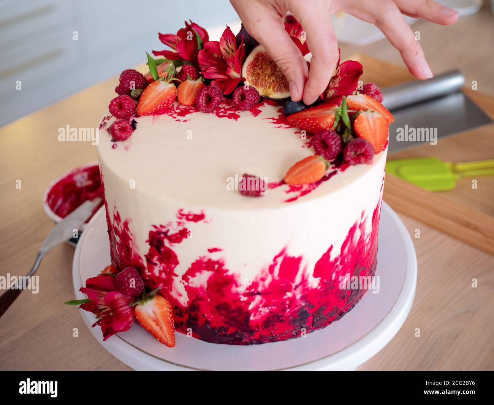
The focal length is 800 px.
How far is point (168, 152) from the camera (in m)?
0.564
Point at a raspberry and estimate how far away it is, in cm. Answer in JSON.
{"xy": [327, 144], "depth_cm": 54.6}
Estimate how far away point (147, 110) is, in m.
0.608
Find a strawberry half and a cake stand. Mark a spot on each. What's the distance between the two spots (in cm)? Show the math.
Strawberry half: pixel (157, 318), depth ≈ 56.1 cm
Cake stand: pixel (273, 355), depth ≈ 56.0 cm
Gap in the image plane ≈ 8.5 cm
Depth gap = 56.1 - 56.0 = 0.1 cm
Straight-line distance = √(gap in the image plane² + depth gap²) = √(8.5² + 0.1²) = 8.5 cm
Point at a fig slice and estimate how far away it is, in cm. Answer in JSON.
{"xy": [265, 75], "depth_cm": 61.9}
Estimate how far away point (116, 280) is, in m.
0.567
